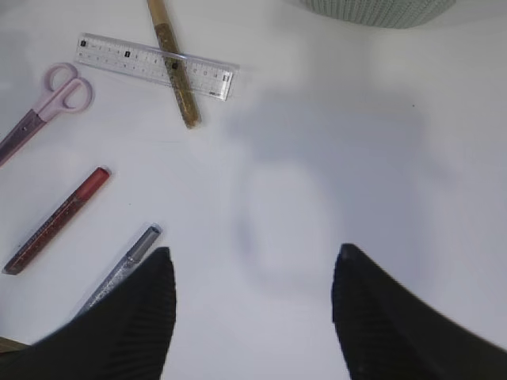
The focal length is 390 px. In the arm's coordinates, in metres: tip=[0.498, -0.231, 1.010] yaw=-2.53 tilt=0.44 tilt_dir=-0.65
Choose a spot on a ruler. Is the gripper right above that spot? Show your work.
Ruler: pixel (139, 61)
Where the gripper would land: (282, 202)
Offset right in the image ≈ -0.132 m
Offset up in the image ≈ 0.129 m
Image right, in the arm's axes = (cos(yaw), sin(yaw)) = (cos(-2.53), sin(-2.53)) = (-0.819, -0.574)
Image up, in the arm's axes = (-sin(yaw), cos(yaw)) = (0.574, -0.819)
Move = offset right × image right + offset up × image up = -0.132 × (-0.819, -0.574) + 0.129 × (0.574, -0.819) = (0.182, -0.030) m
Goal = tip + move = (0.498, -0.231) + (0.182, -0.030) = (0.680, -0.261) m
Distance to move = √(0.182² + (-0.030)²) = 0.184 m
Lined up (within 0.02 m)? 0.184 ≥ 0.02, so no
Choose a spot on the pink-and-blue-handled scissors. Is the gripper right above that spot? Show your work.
Pink-and-blue-handled scissors: pixel (53, 102)
Where the gripper would land: (282, 202)
Offset right in the image ≈ -0.215 m
Offset up in the image ≈ 0.094 m
Image right, in the arm's axes = (cos(yaw), sin(yaw)) = (cos(-2.53), sin(-2.53)) = (-0.819, -0.574)
Image up, in the arm's axes = (-sin(yaw), cos(yaw)) = (0.574, -0.819)
Move = offset right × image right + offset up × image up = -0.215 × (-0.819, -0.574) + 0.094 × (0.574, -0.819) = (0.230, 0.046) m
Goal = tip + move = (0.498, -0.231) + (0.230, 0.046) = (0.728, -0.185) m
Distance to move = √(0.230² + 0.046²) = 0.235 m
Lined up (within 0.02 m)? 0.235 ≥ 0.02, so no
